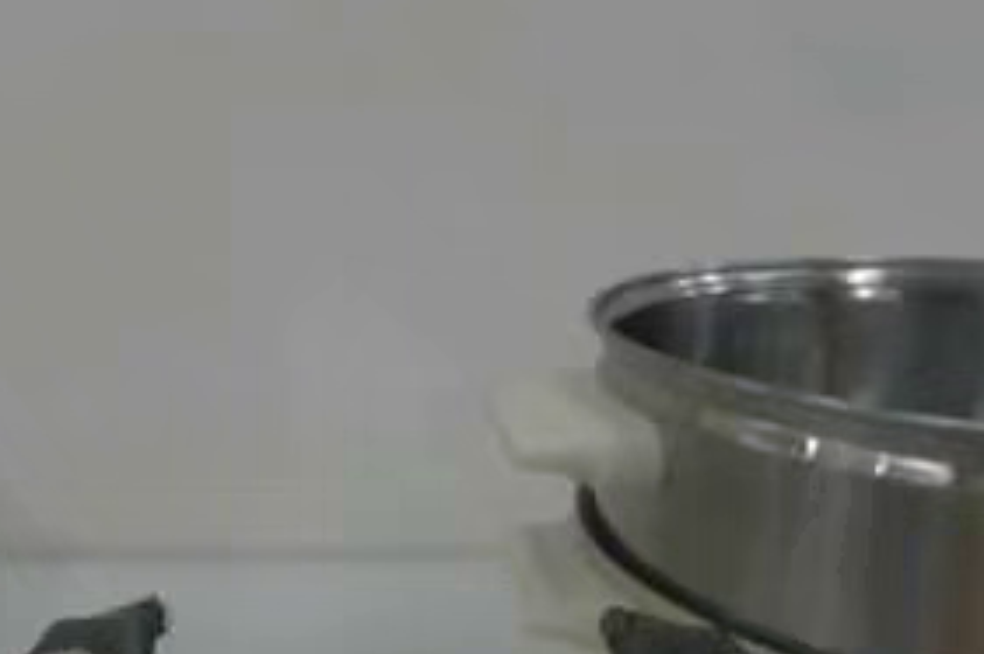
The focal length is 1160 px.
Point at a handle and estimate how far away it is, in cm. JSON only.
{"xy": [572, 435], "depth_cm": 34.5}
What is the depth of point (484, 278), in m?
0.693
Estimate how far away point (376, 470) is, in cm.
72.4
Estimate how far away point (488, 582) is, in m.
0.692
